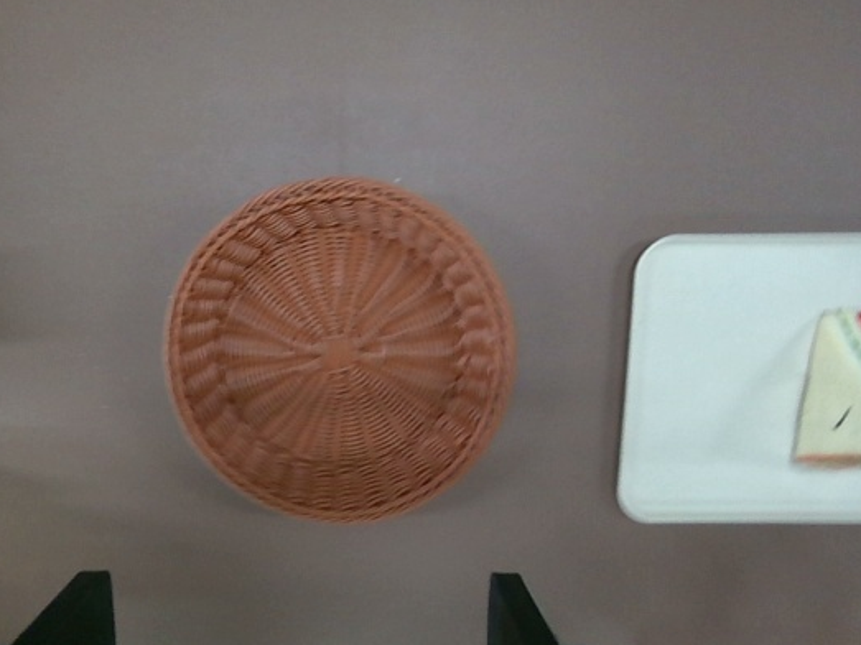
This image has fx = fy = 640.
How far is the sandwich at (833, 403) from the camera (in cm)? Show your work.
Physical size ~ 14.3 cm
Endpoints: (833, 311), (833, 463)
Apparent size = 463 - 311 = 152 px
Distance from the camera = focal length * physical size / apparent size = 640 * 14.3 / 152 = 60.2 cm
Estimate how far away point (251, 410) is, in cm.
58.9
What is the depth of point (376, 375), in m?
0.580
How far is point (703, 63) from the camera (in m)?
0.533
